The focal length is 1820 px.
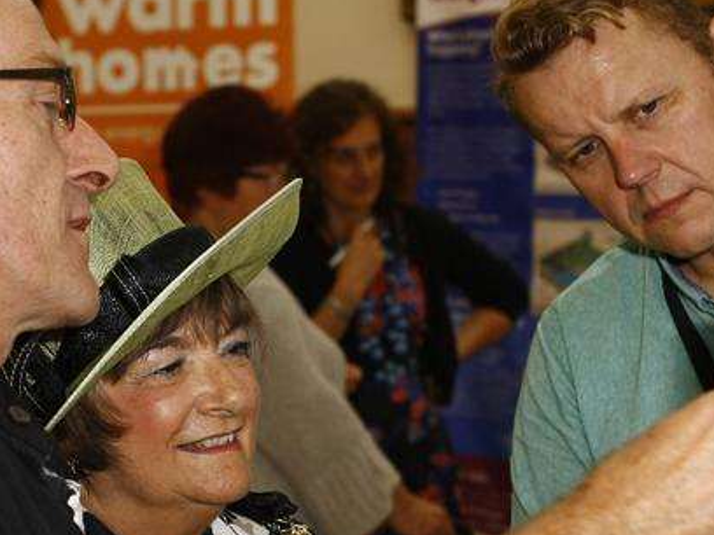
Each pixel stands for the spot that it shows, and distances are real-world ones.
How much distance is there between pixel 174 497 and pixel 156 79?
405cm

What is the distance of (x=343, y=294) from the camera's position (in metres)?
4.69

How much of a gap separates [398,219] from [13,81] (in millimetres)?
3533

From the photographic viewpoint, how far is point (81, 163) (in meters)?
1.66

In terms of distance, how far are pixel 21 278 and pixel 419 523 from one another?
2986 millimetres

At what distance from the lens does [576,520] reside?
1178mm

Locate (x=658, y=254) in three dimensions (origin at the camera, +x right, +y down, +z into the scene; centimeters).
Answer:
(36, -1, 225)

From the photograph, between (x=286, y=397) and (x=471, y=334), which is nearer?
(x=286, y=397)

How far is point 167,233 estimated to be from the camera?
2121mm

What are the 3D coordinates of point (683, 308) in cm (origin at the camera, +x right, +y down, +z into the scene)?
(39, 5, 221)

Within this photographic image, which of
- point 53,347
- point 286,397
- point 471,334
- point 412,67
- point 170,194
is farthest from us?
point 412,67

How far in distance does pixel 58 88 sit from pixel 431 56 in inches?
197

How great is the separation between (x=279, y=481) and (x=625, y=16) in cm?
174

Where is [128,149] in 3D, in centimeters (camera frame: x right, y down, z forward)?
(-78, -40, 622)

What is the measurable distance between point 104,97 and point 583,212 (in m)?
1.69

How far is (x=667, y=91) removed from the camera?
7.01 ft

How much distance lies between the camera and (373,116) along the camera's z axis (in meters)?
5.00

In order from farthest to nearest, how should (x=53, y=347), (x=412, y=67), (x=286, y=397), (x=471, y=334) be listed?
(x=412, y=67) > (x=471, y=334) > (x=286, y=397) > (x=53, y=347)

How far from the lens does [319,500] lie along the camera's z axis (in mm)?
3660

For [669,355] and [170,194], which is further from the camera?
[170,194]

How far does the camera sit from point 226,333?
2.39 m

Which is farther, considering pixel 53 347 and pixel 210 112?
pixel 210 112

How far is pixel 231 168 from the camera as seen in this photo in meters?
4.13
